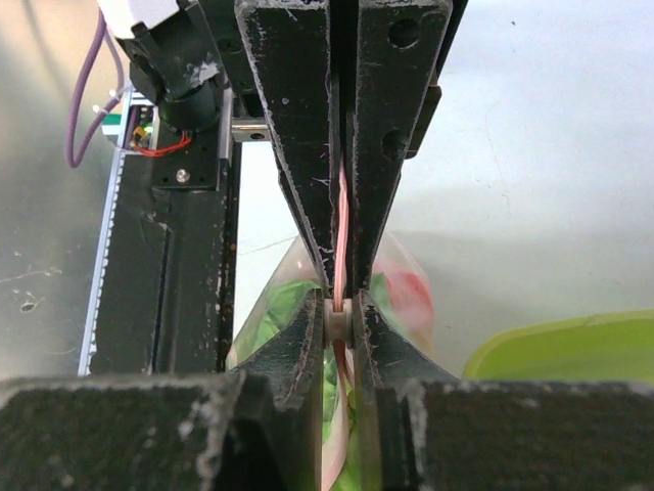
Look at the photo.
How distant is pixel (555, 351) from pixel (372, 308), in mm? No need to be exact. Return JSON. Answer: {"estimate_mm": 365}
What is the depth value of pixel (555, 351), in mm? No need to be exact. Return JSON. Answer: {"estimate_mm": 412}
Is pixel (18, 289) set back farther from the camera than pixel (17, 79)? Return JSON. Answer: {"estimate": false}
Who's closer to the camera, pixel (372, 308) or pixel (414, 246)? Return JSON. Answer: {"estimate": "pixel (372, 308)"}
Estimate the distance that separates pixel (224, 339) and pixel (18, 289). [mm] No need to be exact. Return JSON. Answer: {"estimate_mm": 211}
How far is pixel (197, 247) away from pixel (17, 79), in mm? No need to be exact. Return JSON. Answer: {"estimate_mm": 323}
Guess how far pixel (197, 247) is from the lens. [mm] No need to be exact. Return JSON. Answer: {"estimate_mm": 470}
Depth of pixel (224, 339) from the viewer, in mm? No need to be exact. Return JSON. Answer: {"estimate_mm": 441}
